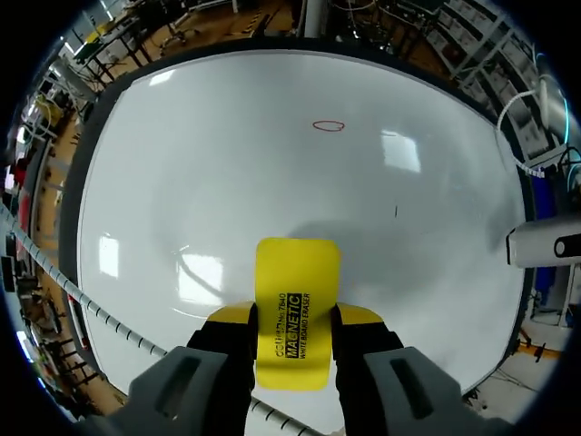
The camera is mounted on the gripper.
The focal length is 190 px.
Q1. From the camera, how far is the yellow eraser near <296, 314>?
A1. Approx. 9.6 cm.

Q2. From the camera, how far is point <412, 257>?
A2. Approx. 16.8 cm.

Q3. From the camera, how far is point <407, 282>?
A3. Approx. 16.4 cm.

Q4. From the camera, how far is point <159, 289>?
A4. Approx. 15.4 cm.

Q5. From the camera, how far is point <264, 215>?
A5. Approx. 16.8 cm.

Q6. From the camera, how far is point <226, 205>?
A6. Approx. 16.8 cm.

